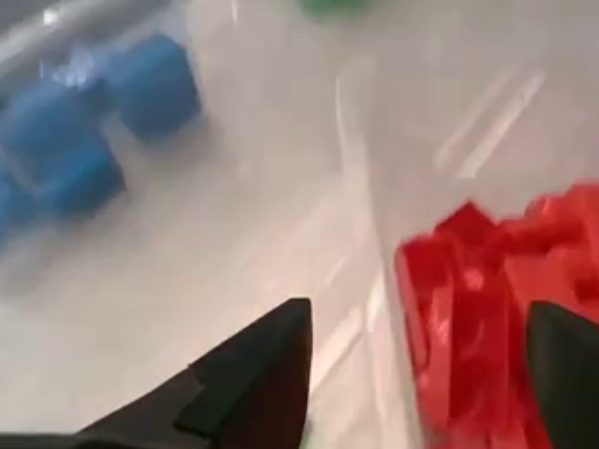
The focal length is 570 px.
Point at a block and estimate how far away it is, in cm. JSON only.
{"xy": [149, 76], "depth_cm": 41.9}
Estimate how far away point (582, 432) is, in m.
0.084
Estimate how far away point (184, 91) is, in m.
0.449
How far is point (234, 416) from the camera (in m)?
0.064
